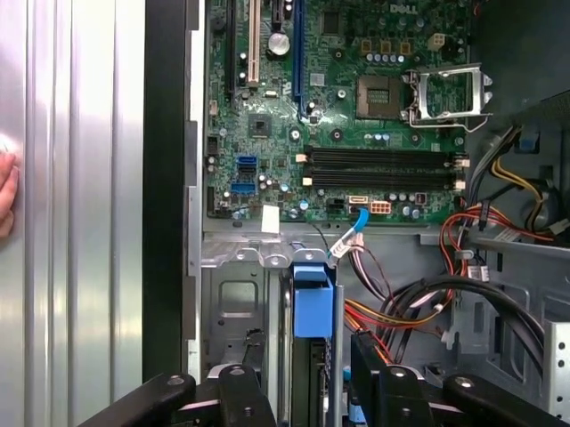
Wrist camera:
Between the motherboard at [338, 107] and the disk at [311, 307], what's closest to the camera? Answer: the disk
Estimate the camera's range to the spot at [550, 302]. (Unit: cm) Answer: around 23.1 cm
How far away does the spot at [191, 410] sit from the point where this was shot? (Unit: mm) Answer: around 95 mm
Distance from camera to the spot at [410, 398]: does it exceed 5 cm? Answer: yep
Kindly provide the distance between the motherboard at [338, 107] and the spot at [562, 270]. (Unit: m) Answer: around 0.214 m
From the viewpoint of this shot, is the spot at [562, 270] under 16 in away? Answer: yep
